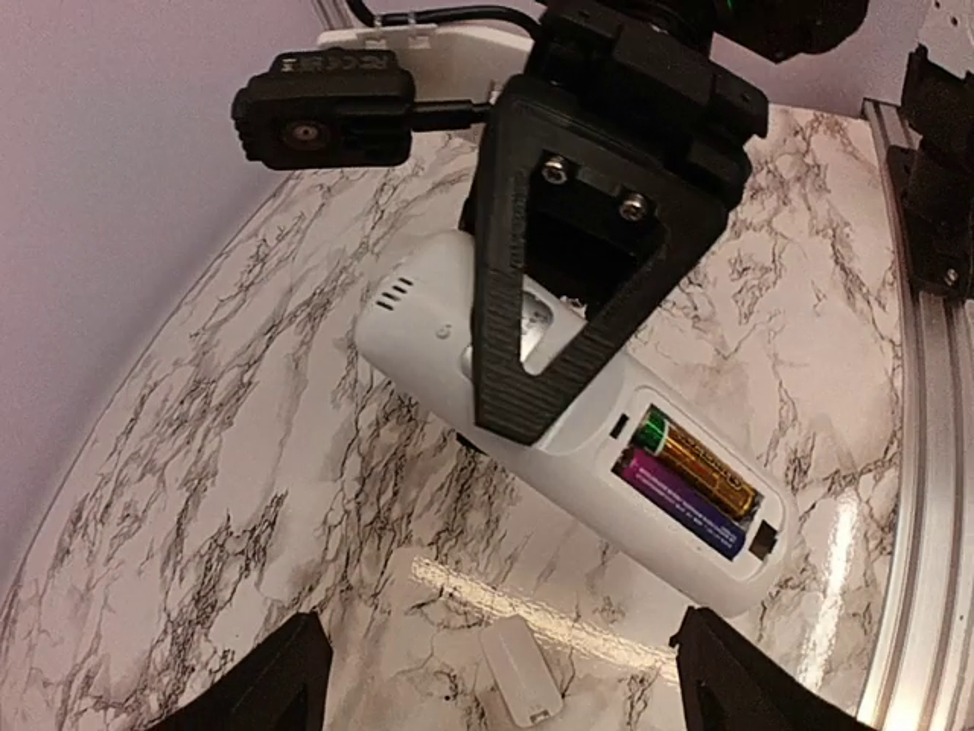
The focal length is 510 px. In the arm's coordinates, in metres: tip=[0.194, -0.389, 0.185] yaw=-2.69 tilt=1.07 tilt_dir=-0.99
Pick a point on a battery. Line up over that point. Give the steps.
Battery: pixel (661, 434)
Where the gripper would land: (587, 677)
Offset right in the image ≈ 0.039 m
Offset up in the image ≈ 0.051 m
Image right, in the arm's axes = (cos(yaw), sin(yaw)) = (cos(-2.69), sin(-2.69)) = (-0.900, -0.436)
Image up, in the arm's axes = (-sin(yaw), cos(yaw)) = (0.436, -0.900)
Move = offset right × image right + offset up × image up = 0.039 × (-0.900, -0.436) + 0.051 × (0.436, -0.900) = (-0.013, -0.063) m
New position = tip + move = (0.194, -0.389) + (-0.013, -0.063) = (0.181, -0.452) m
Distance to move = √((-0.013)² + (-0.063)²) = 0.064 m
Lined up already (within 0.02 m)? 0.064 ≥ 0.02, so no
